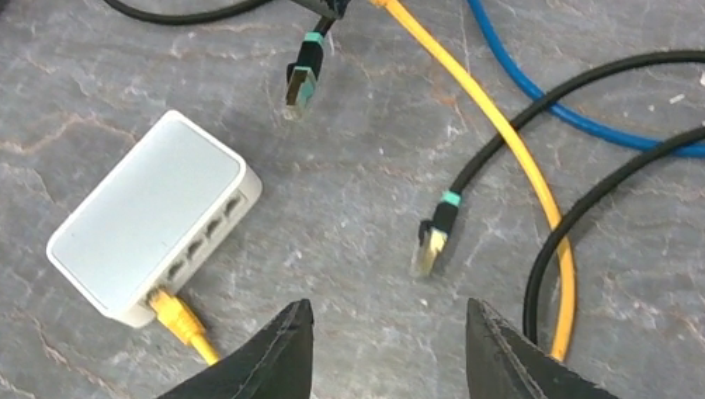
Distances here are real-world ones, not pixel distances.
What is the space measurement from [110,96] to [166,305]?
0.544 ft

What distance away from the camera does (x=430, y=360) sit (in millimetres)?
271

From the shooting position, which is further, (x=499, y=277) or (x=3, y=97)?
(x=3, y=97)

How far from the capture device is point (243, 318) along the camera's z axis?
306 millimetres

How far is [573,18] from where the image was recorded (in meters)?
0.33

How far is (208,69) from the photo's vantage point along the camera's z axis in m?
0.39

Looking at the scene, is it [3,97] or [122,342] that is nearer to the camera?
[122,342]

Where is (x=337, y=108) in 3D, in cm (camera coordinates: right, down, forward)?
(-0.8, -5.0, 34.8)

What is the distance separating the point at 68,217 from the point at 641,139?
12.50 inches

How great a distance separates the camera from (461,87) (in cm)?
33.2

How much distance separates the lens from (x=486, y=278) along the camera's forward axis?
0.920 ft

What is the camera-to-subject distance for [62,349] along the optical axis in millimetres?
326

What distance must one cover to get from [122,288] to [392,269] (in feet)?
0.44

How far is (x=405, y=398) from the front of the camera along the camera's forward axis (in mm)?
266

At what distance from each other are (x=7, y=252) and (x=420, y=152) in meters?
0.25

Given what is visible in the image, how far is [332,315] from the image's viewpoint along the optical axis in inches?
11.54

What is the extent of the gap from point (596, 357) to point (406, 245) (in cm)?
10.3

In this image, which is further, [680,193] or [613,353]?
[680,193]

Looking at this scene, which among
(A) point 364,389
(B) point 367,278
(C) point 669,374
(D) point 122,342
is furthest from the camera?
(D) point 122,342

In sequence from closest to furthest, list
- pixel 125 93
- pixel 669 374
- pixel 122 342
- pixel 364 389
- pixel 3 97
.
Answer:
pixel 669 374 < pixel 364 389 < pixel 122 342 < pixel 125 93 < pixel 3 97

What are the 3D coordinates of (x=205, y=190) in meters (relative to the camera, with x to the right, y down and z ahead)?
(-0.074, -0.004, 0.317)

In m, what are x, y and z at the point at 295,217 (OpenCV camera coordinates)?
(-0.029, 0.010, 0.324)

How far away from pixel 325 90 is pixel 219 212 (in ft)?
0.32
